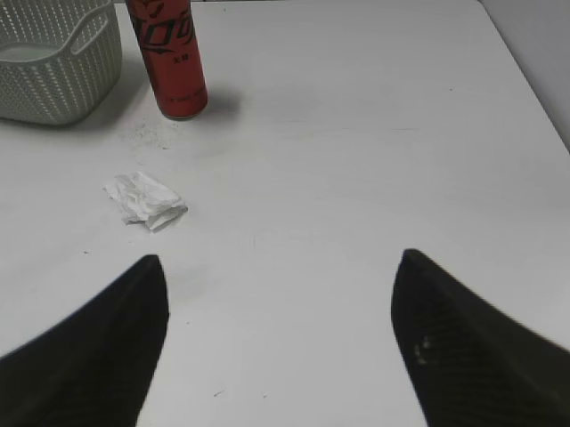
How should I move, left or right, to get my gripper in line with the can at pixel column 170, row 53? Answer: left
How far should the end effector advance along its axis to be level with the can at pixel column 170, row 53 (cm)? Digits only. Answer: 32.1
